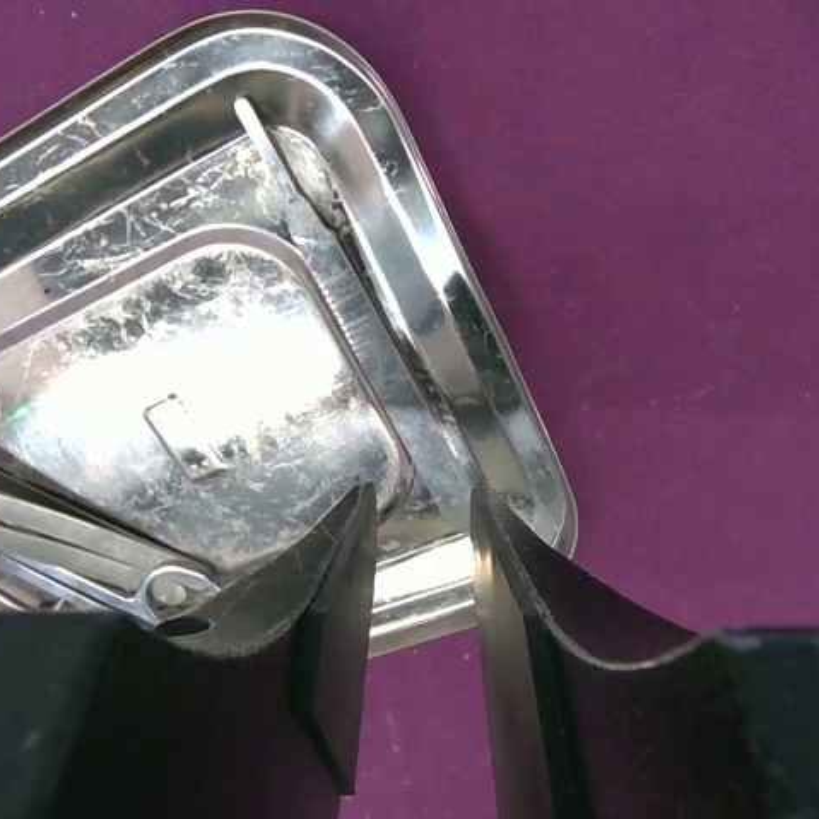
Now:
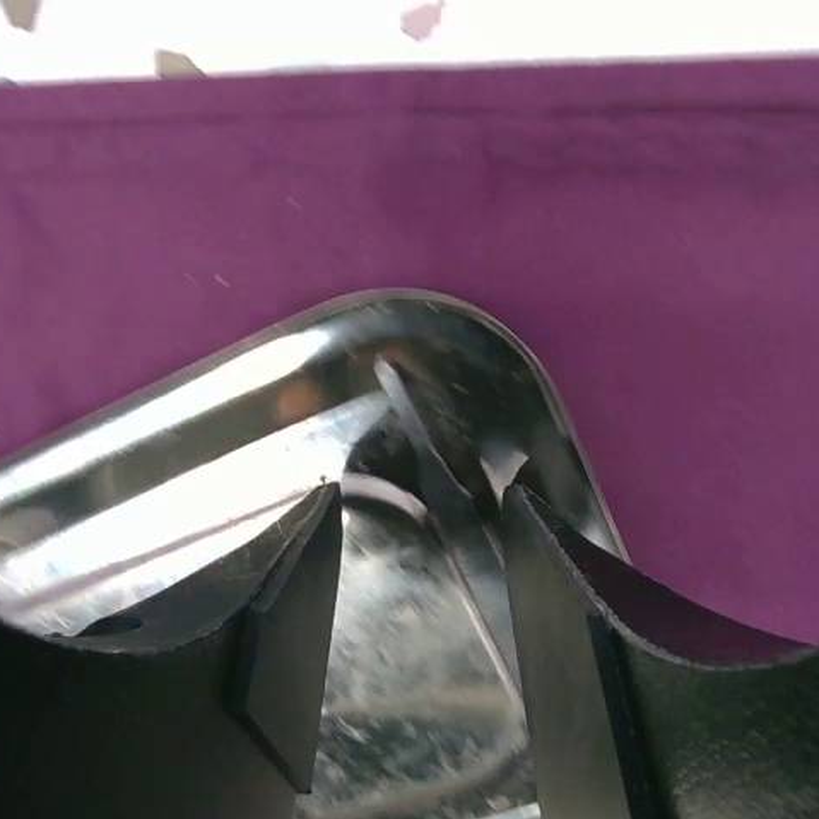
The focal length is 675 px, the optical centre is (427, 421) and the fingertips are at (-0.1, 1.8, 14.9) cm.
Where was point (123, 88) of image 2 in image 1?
out of view
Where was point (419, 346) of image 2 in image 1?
[276, 81]
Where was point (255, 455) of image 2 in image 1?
[130, 210]
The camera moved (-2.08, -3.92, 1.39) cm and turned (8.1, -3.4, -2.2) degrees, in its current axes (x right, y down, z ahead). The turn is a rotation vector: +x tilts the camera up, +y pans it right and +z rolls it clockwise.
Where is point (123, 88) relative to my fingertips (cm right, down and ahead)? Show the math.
Match in image 1: out of view, so can't triangulate
Depth by eye ≈ 14.0 cm
Right of the camera = (x - centre x) · depth / focal length = (123 - 427) · 14.0 / 675 = -6.3 cm
Down from the camera = (y - centre y) · depth / focal length = (88 - 421) · 14.0 / 675 = -6.9 cm
Offset = (right, down, depth) - fingertips = (-6.3, -6.9, 14.0) - (-0.1, 1.8, 14.9) = (-6.2, -8.7, -0.9) cm
Between the fingers? no
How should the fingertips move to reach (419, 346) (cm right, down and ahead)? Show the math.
Match in image 1: (276, 81)
Lens distortion: small
Without the rotation = (276, 81) rotated by (-8.1, 3.4, 2.2) degrees = (335, 192)
Shift in y = 192 - 346 = -154 px
Pixels from centre = 192 - 421 = -229 px
Depth = (focal length · move down - pixels from centre · move ahead) / shift = (675 · (-3.92) - (-229) · 1.39) / (-154) = (-2646 - (-318.31)) / (-154) = -2327.69 / (-154) = 15.1 cm
Right of the camera = (x - centre x) · depth / focal length = (419 - 427) · 15.1 / 675 = -0.2 cm
Down from the camera = (y - centre y) · depth / focal length = (346 - 421) · 15.1 / 675 = -1.7 cm
Offset = (right, down, depth) - fingertips = (-0.2, -1.7, 15.1) - (-0.1, 1.8, 14.9) = (-0.1, -3.5, 0.2) cm
Between the fingers? no
